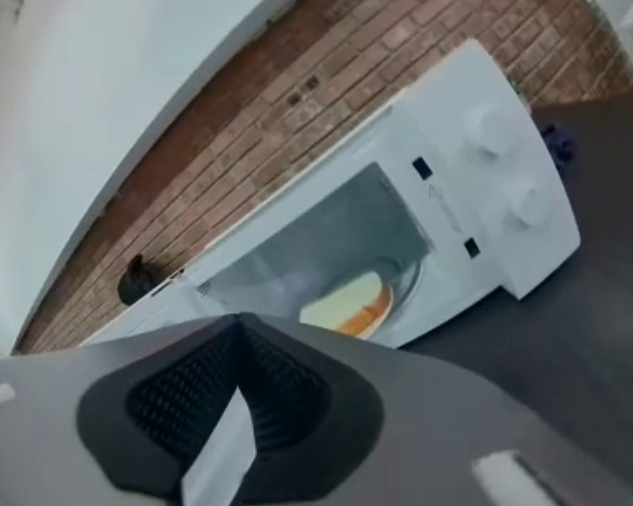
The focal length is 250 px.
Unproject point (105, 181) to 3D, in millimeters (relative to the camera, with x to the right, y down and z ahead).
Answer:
(-741, -226, 652)

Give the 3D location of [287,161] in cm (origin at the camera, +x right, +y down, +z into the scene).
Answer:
(-7.9, -27.0, 71.2)

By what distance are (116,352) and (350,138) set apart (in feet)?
0.795

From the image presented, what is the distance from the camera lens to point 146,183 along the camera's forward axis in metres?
0.779

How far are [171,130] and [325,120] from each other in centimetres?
53.5

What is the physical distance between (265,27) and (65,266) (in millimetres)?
1651

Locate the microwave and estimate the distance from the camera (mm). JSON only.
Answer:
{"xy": [458, 180], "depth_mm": 218}

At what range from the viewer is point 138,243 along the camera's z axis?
0.888 m

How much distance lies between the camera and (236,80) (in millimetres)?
619

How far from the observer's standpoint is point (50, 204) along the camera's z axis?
724 mm

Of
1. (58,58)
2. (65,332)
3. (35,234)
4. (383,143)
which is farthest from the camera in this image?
(65,332)

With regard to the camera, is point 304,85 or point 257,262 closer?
point 257,262

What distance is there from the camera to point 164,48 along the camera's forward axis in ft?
1.538

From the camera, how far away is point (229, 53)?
21.25 inches

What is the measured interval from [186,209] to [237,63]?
0.541 meters

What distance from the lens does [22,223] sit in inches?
31.63

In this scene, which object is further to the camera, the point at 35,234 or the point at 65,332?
the point at 65,332

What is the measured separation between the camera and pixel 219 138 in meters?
0.696
